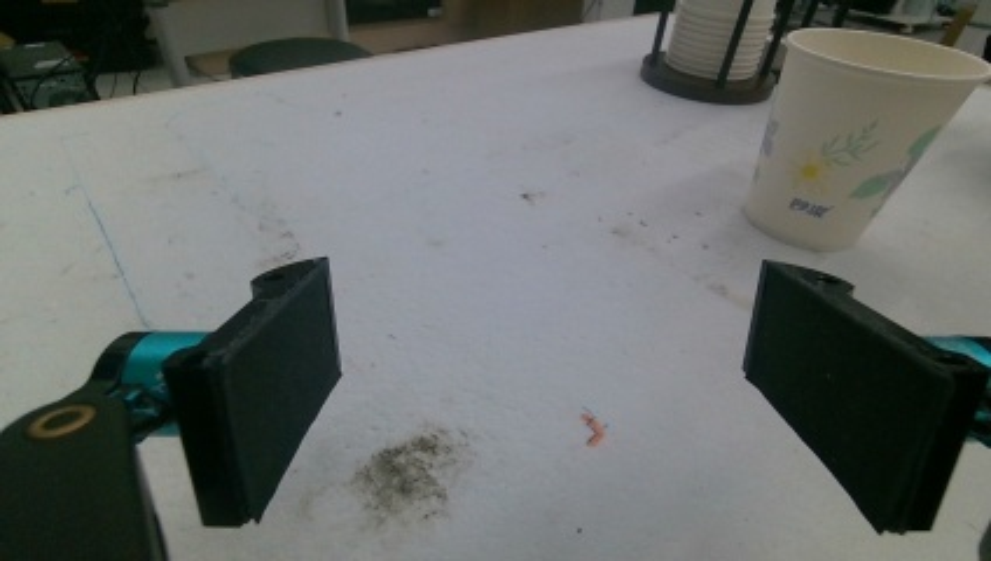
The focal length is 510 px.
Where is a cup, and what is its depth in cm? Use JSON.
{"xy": [854, 134], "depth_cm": 20.0}
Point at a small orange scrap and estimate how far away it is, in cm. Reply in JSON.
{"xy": [594, 428], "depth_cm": 15.3}
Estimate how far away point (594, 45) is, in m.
0.505
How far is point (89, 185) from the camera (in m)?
0.245
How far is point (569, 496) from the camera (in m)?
0.136
